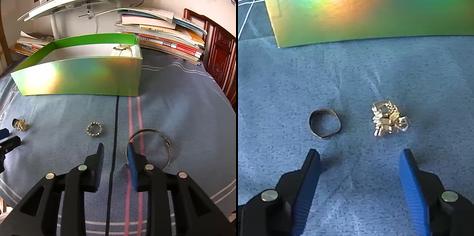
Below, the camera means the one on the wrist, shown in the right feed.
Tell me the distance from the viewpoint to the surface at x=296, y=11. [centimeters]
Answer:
15.0 cm
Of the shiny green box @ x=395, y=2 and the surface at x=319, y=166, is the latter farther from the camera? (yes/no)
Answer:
no
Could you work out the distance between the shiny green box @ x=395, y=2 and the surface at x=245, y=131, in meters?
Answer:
0.148 m
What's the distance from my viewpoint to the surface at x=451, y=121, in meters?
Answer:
0.147 m
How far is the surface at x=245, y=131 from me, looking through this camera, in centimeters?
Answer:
14.2 cm
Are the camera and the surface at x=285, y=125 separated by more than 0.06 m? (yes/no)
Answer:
yes
